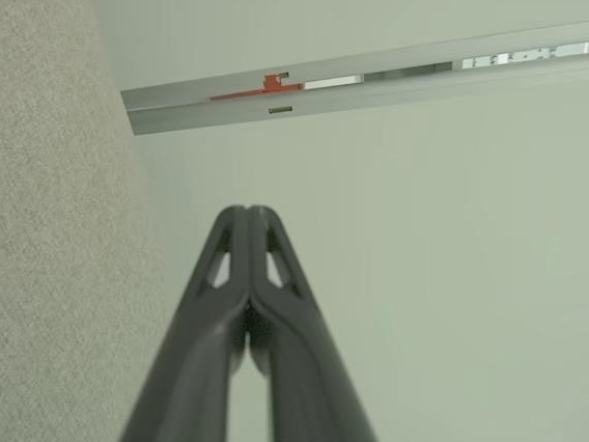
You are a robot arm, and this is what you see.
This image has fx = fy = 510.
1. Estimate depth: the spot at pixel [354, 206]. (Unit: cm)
approximately 86.9 cm
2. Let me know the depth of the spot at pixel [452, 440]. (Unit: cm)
approximately 123.3 cm
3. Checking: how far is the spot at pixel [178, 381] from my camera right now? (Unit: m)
approximately 0.064 m
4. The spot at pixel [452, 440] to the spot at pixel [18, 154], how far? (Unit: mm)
approximately 1238 mm
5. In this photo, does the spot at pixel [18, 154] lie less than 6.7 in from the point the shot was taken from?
no
